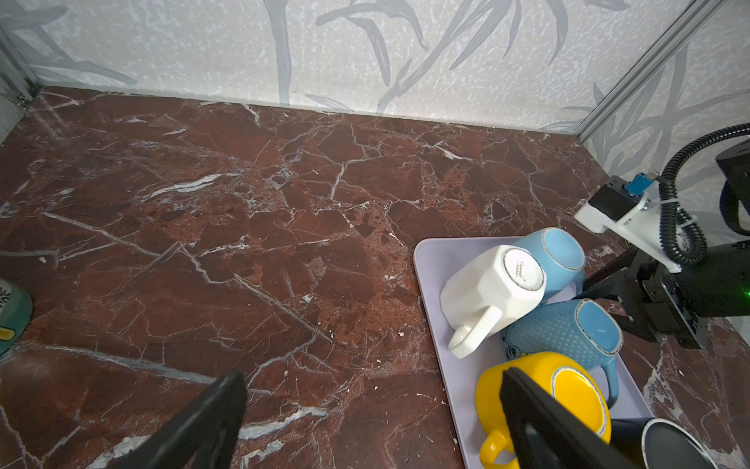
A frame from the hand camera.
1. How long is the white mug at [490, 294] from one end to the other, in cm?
12.3 centimetres, roughly.
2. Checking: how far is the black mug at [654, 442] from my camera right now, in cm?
22.5 centimetres from the camera.
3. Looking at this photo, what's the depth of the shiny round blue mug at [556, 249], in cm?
I'd estimate 31.4 centimetres.
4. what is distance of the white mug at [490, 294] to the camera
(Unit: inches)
Estimated at 10.9 inches.
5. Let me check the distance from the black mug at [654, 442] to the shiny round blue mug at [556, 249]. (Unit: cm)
Around 17.5 centimetres, point to point.
